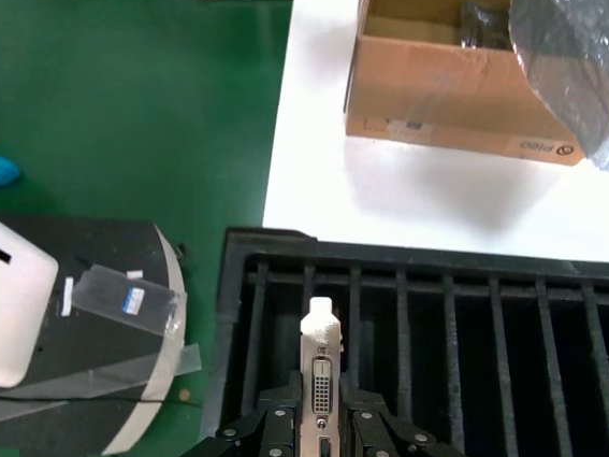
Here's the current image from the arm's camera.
Which sits further from the lens, the spot at pixel (455, 353) or the spot at pixel (422, 217)?
The spot at pixel (422, 217).
In this image, which is closer: the spot at pixel (41, 170) or the spot at pixel (517, 123)?
The spot at pixel (517, 123).
Is the spot at pixel (71, 218) further back in the scene than the spot at pixel (184, 206)? True or false?
False.
Estimate depth: the spot at pixel (343, 145). [mm]
567 mm.
